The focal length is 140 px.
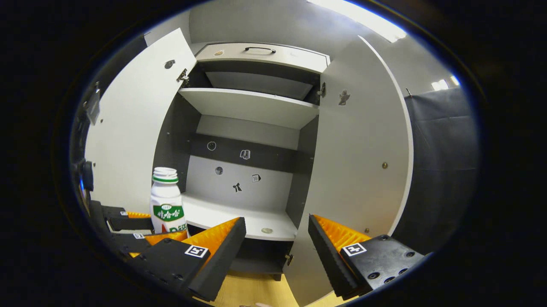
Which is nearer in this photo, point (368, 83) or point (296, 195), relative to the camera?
point (368, 83)

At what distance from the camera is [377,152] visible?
0.463 feet

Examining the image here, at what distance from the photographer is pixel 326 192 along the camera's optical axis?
0.253m

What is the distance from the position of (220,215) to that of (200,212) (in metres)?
0.072

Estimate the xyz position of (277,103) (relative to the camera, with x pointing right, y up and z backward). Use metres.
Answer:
(0.009, 0.189, -0.391)

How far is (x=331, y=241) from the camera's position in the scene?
0.081 m

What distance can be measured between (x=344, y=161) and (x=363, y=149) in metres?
0.051

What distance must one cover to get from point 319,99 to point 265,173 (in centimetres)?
39.4

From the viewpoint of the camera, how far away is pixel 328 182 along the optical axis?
10.08 inches

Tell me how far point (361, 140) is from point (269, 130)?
1.494 feet

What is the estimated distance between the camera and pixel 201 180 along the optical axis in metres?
0.539

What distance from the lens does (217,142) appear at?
0.558 m

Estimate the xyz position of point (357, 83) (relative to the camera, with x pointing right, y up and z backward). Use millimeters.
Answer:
(156, 158, -184)

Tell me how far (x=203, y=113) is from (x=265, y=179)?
0.448 metres

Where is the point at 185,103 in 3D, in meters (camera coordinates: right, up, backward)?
(-0.336, 0.229, -0.397)

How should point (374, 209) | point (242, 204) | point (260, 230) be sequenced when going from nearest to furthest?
point (374, 209), point (260, 230), point (242, 204)

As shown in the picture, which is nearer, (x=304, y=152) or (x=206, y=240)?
(x=206, y=240)

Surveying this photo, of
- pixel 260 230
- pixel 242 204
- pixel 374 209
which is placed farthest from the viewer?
pixel 242 204

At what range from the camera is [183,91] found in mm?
324

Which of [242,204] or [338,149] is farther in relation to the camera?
[242,204]

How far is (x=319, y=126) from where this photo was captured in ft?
1.137

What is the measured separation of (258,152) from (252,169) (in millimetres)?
87

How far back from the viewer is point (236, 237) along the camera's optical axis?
0.109 metres
